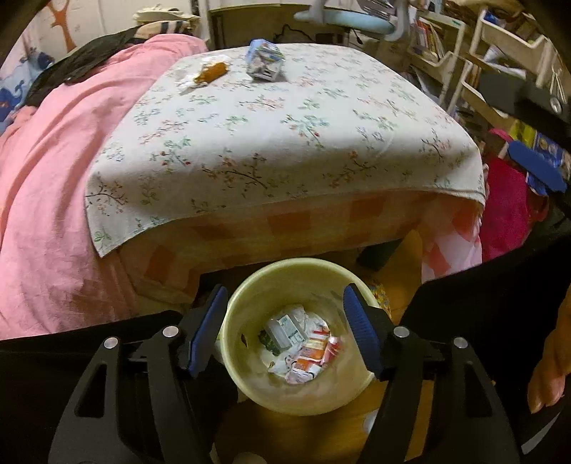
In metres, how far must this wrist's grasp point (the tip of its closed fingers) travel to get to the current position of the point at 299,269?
0.189

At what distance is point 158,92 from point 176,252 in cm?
27.5

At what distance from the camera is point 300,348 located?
1.325 feet

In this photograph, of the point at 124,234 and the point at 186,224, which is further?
the point at 186,224

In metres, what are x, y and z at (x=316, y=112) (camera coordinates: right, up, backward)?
(0.035, 0.127, -0.207)

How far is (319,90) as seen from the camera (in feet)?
0.812

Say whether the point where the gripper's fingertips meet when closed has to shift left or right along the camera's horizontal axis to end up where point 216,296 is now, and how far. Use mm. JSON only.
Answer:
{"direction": "left", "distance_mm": 32}

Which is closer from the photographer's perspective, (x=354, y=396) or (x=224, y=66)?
(x=354, y=396)

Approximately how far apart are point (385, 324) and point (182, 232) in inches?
11.56

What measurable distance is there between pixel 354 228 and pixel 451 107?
2.688 ft

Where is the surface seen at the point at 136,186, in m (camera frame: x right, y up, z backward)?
(-0.149, 0.046, -0.184)

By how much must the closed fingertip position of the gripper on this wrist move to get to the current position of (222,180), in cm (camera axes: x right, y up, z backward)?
(-5.8, 8.4, -6.8)

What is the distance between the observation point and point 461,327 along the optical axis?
8.50 inches

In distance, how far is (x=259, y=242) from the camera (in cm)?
34.6

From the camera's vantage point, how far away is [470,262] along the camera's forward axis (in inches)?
10.78

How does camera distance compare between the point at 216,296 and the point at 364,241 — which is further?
the point at 364,241

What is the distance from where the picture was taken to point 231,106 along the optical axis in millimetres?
216

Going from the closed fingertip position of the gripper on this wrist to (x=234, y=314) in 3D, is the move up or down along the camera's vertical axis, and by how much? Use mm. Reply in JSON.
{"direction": "down", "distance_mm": 77}

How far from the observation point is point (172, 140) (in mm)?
179

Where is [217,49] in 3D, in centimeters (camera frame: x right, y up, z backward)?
(-44.2, 121.5, -103.4)

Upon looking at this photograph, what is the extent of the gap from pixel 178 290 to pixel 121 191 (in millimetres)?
224

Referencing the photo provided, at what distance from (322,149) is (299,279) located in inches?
8.76

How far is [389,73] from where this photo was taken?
32.6cm

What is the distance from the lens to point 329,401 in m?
0.216

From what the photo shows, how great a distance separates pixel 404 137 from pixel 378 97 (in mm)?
102

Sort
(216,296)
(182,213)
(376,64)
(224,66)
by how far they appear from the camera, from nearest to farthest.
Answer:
(216,296) → (182,213) → (224,66) → (376,64)

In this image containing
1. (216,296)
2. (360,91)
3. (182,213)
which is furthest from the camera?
(360,91)
